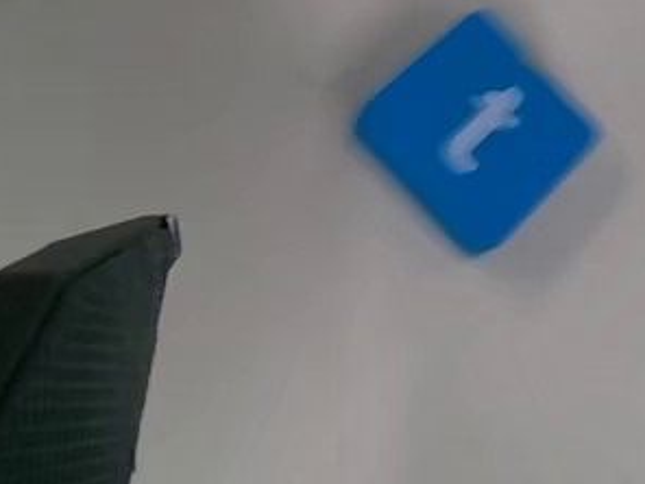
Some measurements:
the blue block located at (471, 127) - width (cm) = 3
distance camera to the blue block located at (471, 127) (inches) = 6
